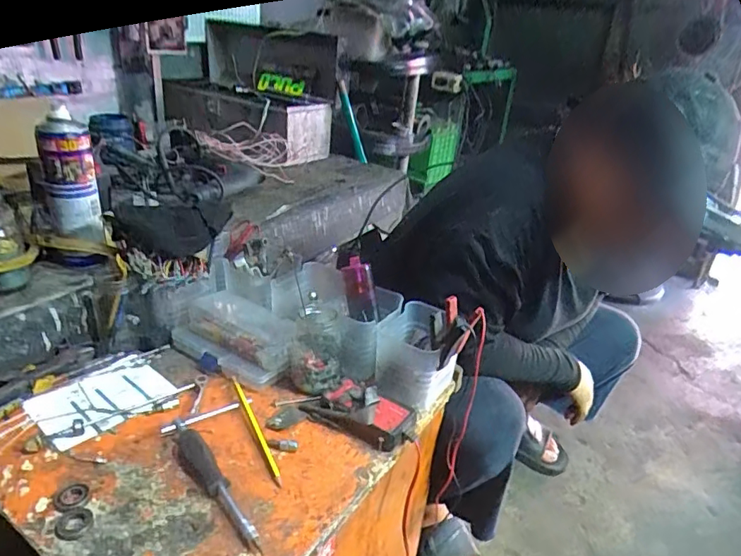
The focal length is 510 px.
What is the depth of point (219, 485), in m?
0.500
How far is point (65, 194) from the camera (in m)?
0.683
